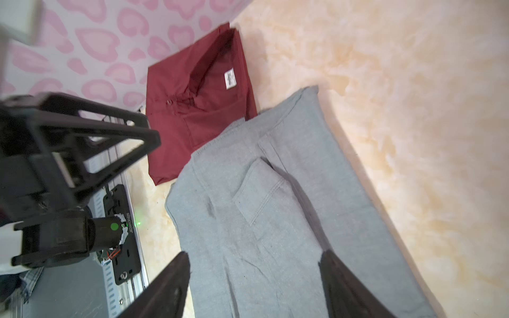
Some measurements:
By how much should the gripper move forward to bring its tips level with the grey cloth at pixel <267, 200>?
a. 33.8 cm
b. 15.9 cm
c. 71.8 cm
b. 15.9 cm
hmm, the grey cloth at pixel <267, 200>... left of my hand or right?
a. left
b. right
b. right
